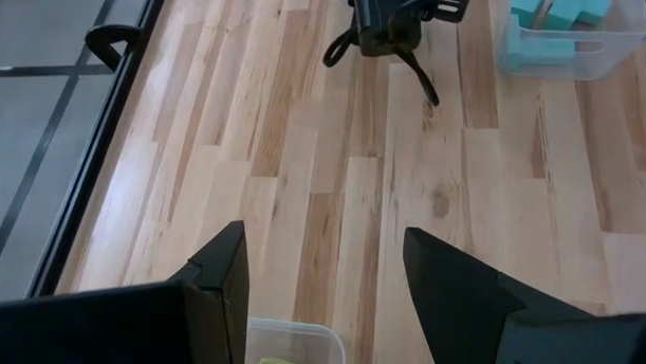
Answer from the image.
the surface at (34,119) → the surface at (265,319) length	219.4 centimetres
range the surface at (316,303) to the surface at (500,102)	32.7 centimetres
the surface at (494,217) depth value	37.0 centimetres
the surface at (72,105) compared to the surface at (316,303), nearer	the surface at (316,303)
the surface at (59,120) depth from viewpoint	182.4 centimetres
deeper object, the surface at (34,119) vs the surface at (265,319)	the surface at (34,119)
